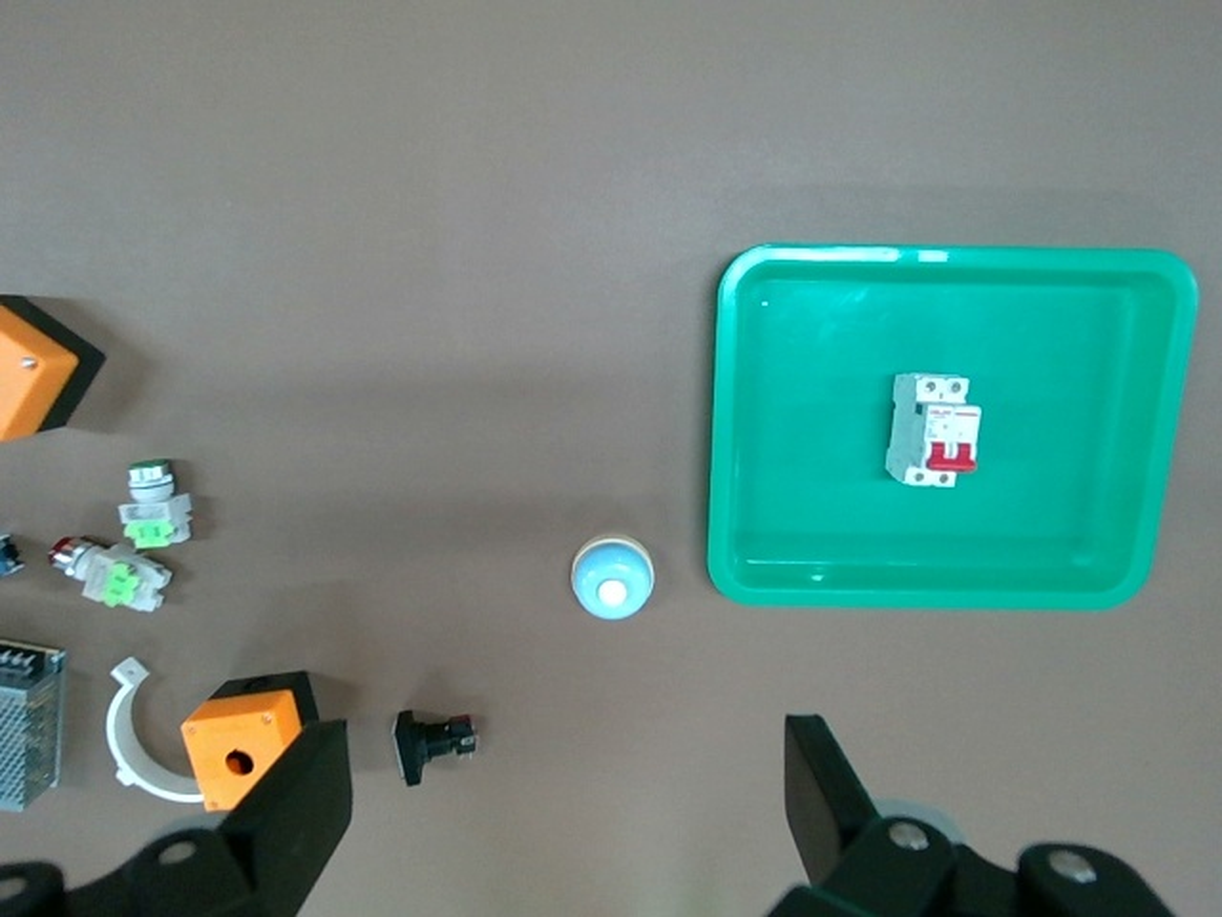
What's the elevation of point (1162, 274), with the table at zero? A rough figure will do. about 1 inch
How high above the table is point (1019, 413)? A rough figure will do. about 0 inches
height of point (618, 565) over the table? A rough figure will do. about 1 inch
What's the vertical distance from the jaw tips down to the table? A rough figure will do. about 16 inches
